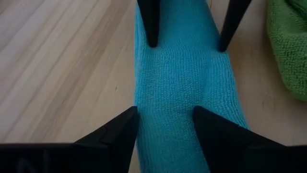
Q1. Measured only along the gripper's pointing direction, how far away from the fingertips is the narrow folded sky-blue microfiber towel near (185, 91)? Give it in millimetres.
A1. Approximately 10mm

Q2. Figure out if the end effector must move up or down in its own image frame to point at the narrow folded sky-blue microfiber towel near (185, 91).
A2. Up

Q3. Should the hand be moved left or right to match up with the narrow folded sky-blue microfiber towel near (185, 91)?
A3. Right

